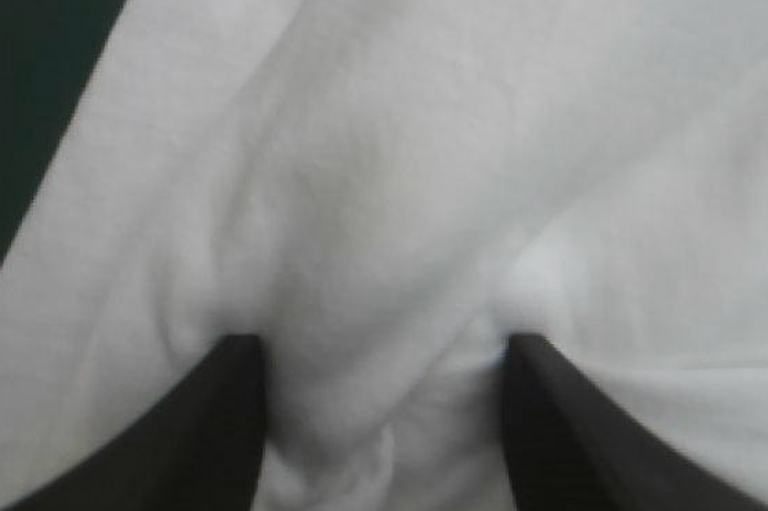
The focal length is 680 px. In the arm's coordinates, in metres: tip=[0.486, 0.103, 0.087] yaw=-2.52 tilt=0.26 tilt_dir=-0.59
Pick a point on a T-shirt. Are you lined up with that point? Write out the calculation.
T-shirt: at (473, 113)
Spot straight below the gripper: (392, 382)
Gap right in the image: about 0.015 m
Gap up in the image: about 0.046 m
Image right, in the arm's axes = (cos(yaw), sin(yaw)) = (cos(-2.52), sin(-2.52)) = (-0.813, -0.582)
Image up, in the arm's axes = (-sin(yaw), cos(yaw)) = (0.582, -0.813)
Move = gap right * image right + gap up * image up = 0.015 * (-0.813, -0.582) + 0.046 * (0.582, -0.813) = (0.015, -0.046) m
New position = tip + move = (0.486, 0.103) + (0.015, -0.046) = (0.501, 0.057) m
Distance to move = sqrt(0.015^2 + (-0.046)^2) = 0.048 m
Lined up (within 0.02 m)? 0.048 >= 0.02, so no
